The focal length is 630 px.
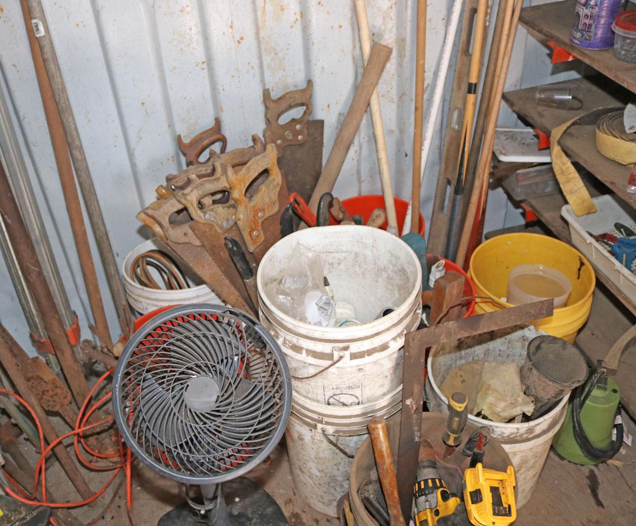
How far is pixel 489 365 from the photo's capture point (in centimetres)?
201

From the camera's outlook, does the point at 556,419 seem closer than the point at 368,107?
Yes

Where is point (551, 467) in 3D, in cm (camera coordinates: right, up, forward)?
(81, -71, 219)

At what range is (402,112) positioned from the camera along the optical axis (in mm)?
2350

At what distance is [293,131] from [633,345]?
1.45m

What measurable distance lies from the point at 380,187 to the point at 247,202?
782 millimetres

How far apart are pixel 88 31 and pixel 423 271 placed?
1.28 metres

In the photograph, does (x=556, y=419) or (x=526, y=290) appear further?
(x=526, y=290)

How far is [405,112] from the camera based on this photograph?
2.35 metres

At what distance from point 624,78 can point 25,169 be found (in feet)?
5.98

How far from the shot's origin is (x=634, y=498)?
206 cm

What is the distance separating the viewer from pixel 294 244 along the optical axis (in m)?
1.90

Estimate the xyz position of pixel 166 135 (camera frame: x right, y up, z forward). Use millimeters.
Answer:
(-509, 429, 2119)

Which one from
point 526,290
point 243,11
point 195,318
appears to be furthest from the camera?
point 526,290

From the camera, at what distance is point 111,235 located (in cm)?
230

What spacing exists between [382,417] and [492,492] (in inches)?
14.0

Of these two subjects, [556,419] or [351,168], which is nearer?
[556,419]

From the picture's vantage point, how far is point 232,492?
2131 millimetres

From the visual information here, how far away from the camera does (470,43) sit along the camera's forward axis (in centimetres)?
219

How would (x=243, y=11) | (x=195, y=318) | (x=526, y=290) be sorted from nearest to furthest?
(x=195, y=318) → (x=243, y=11) → (x=526, y=290)

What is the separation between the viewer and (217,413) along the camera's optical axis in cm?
148

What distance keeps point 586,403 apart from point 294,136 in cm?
131

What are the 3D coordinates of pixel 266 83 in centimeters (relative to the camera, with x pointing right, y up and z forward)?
(-17, 60, 212)
